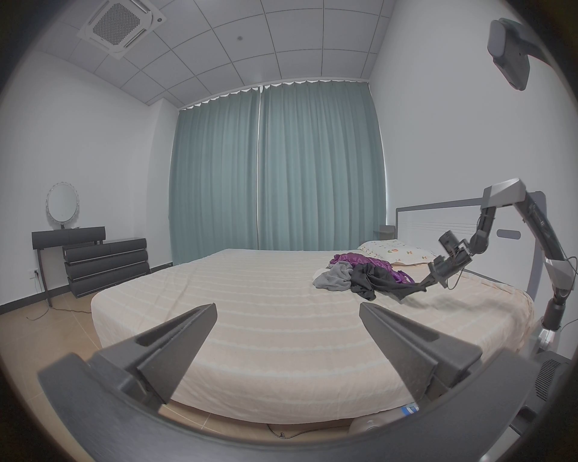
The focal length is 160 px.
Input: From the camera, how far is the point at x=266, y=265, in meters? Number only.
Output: 1.120
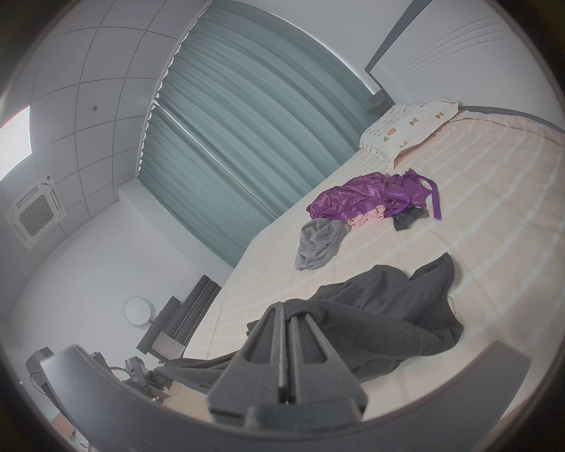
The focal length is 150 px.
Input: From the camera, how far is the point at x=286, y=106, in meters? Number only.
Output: 1.240
